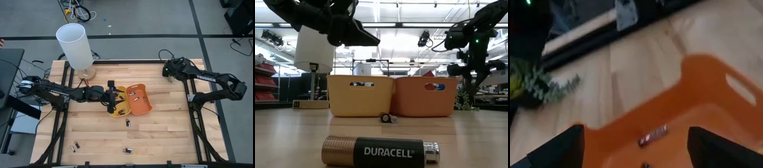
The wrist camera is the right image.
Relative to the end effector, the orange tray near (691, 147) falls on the right.
